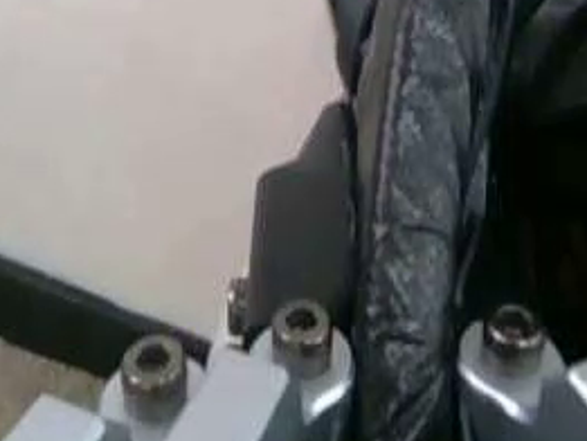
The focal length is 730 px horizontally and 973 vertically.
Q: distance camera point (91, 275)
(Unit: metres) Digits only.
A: 0.525
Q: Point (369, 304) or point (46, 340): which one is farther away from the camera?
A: point (46, 340)
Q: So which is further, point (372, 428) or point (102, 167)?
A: point (102, 167)
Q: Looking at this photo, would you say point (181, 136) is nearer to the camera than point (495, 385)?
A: no
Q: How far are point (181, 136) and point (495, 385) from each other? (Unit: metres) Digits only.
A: 0.408
